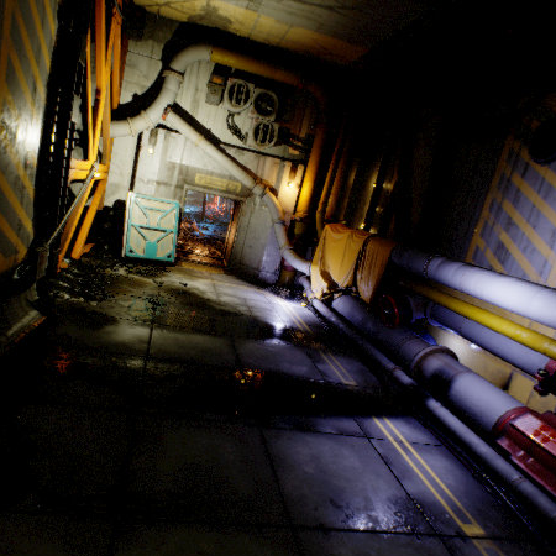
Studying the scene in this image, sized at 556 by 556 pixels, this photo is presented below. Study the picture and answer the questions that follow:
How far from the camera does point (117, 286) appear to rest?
9020mm

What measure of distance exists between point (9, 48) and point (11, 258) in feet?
8.99

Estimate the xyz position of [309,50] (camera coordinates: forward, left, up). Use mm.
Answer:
(11627, -863, 6659)

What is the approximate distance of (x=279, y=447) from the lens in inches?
182

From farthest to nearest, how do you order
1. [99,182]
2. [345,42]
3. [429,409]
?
[99,182]
[345,42]
[429,409]

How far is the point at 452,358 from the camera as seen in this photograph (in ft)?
23.6

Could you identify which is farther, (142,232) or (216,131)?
(216,131)

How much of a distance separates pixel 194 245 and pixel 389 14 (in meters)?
10.4

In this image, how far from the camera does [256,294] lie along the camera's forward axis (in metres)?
11.5

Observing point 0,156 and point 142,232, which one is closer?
point 0,156

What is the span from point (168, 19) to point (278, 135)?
4.63 m

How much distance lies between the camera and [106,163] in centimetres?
1135

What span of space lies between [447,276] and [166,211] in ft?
27.1

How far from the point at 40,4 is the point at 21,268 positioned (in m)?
3.61

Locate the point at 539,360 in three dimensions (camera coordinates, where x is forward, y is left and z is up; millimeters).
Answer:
(5851, -3598, -1138)

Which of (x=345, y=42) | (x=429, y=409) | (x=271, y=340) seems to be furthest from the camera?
(x=345, y=42)

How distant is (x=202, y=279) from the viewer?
11.7 m

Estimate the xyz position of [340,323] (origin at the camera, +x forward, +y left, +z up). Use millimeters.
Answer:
(9679, -1450, -1076)

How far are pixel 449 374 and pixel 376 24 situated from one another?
7936mm

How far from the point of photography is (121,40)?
1115 centimetres

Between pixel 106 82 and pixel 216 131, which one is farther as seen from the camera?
pixel 216 131

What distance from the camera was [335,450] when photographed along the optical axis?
192 inches

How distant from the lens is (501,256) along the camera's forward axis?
7.74 m
